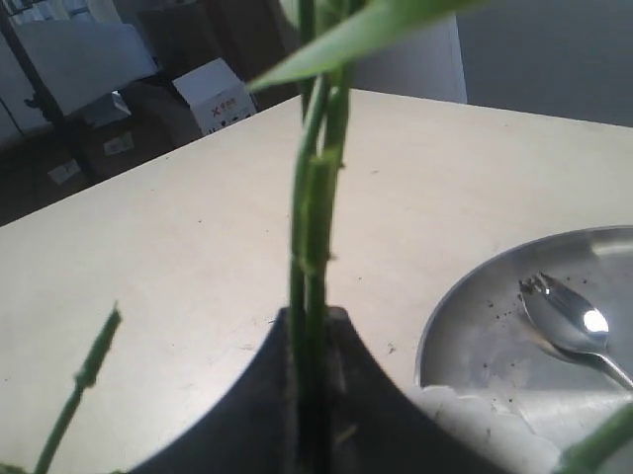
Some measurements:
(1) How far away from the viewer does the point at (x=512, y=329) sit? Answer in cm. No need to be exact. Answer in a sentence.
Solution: From the lens, the point at (x=512, y=329) is about 27 cm away.
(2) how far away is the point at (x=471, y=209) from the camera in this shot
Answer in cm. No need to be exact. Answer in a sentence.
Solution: The range from the camera to the point at (x=471, y=209) is 37 cm.
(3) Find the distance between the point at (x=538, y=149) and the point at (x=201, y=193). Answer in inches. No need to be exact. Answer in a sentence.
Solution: The vector from the point at (x=538, y=149) to the point at (x=201, y=193) has a length of 13 in.
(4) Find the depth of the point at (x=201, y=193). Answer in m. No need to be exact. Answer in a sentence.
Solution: From the lens, the point at (x=201, y=193) is about 0.52 m away.
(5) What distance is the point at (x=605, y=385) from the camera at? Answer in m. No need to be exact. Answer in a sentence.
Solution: In this image, the depth of the point at (x=605, y=385) is roughly 0.23 m.
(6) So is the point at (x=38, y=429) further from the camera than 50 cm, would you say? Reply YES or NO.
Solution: NO
